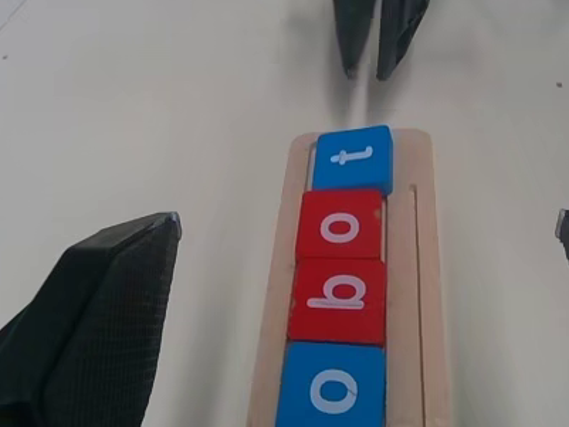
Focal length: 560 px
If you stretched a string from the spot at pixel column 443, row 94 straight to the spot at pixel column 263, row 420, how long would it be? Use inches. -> 7.2 in
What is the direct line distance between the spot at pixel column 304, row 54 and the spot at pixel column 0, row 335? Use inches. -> 9.9 in
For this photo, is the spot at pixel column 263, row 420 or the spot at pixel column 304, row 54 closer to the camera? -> The spot at pixel column 263, row 420
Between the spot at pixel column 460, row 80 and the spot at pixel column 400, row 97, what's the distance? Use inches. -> 1.2 in
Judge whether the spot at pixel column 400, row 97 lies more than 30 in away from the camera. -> No
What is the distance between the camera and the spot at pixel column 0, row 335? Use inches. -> 2.7 in
